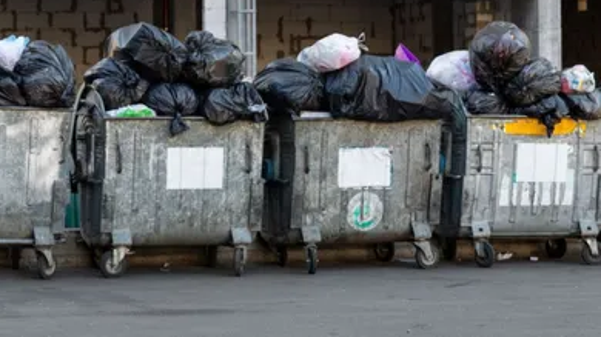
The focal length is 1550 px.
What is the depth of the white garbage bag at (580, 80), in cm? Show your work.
Opposite edges: (561, 79), (595, 79)
Physical size ≈ 27.1 cm
Size in the image = 595 - 561 = 34 px
Distance from the camera = focal length · physical size / size in the image = 1550 · 27.1 / 34 = 1235.4 cm
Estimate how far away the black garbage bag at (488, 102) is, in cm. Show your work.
Opposite edges: (464, 101), (504, 102)
Physical size ≈ 32.0 cm
Size in the image = √((504 - 464)² + (102 - 101)²) = 40 px
Distance from the camera = focal length · physical size / size in the image = 1550 · 32.0 / 40 = 1240.0 cm
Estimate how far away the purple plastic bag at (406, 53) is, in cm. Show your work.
Opposite edges: (395, 48), (420, 64)
Physical size ≈ 24.1 cm
Size in the image = √((420 - 395)² + (64 - 48)²) = 30 px
Distance from the camera = focal length · physical size / size in the image = 1550 · 24.1 / 30 = 1245.2 cm
